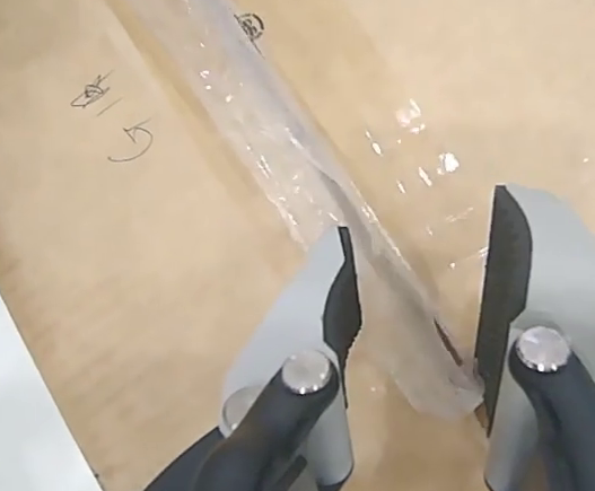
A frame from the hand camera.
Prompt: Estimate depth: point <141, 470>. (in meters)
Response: About 0.19 meters

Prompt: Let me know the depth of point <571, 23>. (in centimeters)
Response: About 15 centimeters

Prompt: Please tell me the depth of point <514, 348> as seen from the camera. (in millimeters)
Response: About 79 millimeters

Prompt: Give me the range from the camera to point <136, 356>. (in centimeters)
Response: About 20 centimeters

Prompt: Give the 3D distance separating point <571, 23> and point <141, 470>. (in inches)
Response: About 8 inches

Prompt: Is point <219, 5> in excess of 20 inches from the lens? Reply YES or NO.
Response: NO

